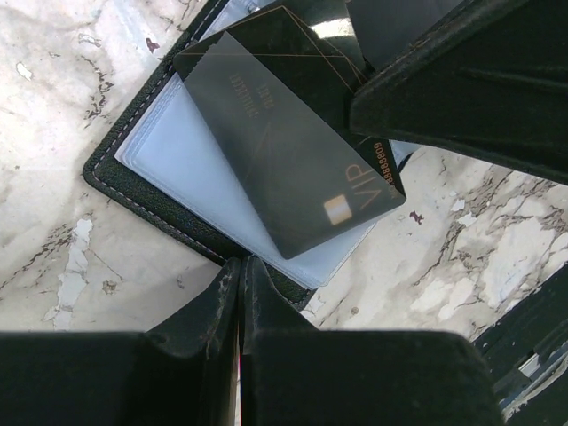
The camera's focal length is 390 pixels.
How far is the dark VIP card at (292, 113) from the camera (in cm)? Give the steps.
Real size: about 8.3 cm
Opposite edges: (243, 22), (352, 226)
Size in pixels = sqrt((352 - 243)^2 + (226 - 22)^2) = 231 px
Distance = focal length * real size / size in pixels = 390 * 8.3 / 231 = 14.0 cm
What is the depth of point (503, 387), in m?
0.240
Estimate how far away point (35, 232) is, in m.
0.126
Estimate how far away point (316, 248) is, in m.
0.157
